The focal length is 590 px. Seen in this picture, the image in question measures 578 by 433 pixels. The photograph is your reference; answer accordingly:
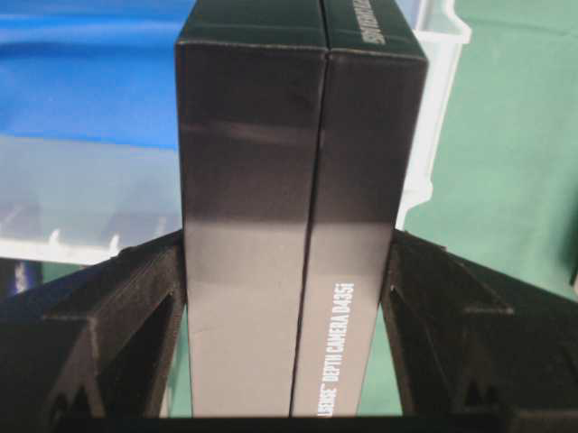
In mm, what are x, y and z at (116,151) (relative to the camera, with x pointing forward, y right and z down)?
(401, -116, -50)

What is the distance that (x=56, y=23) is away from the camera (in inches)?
14.52

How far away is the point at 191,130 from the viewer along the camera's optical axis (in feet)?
0.376

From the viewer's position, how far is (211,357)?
0.521 ft

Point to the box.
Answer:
(298,225)

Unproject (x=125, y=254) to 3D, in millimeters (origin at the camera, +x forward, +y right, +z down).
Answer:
(126, -35, 6)

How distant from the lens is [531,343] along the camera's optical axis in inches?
3.26

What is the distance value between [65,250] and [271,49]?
23.8 centimetres

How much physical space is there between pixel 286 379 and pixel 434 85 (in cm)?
16.4

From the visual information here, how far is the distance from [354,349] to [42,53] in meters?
0.314

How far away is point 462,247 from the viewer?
484 mm

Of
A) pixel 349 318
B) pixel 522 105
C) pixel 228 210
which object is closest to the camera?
pixel 228 210

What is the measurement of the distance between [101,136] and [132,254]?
0.970 ft

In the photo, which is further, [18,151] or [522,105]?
[522,105]

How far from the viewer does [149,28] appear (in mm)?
374

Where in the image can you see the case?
(81, 199)

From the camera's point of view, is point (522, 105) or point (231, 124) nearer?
point (231, 124)

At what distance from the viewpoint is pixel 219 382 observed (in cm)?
16.6

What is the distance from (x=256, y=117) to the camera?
0.112 m
